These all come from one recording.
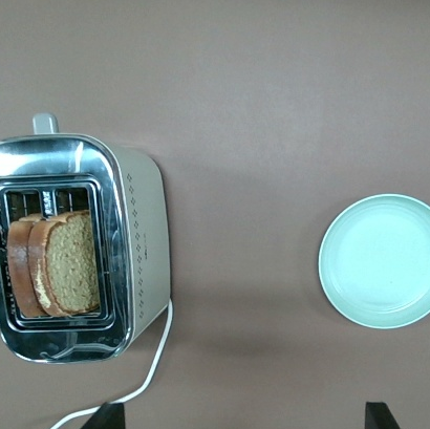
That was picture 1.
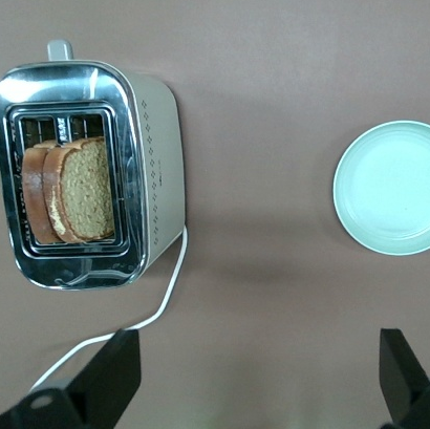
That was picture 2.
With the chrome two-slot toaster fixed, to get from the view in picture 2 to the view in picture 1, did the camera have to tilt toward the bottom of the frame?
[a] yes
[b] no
b
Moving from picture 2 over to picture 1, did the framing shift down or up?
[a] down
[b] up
b
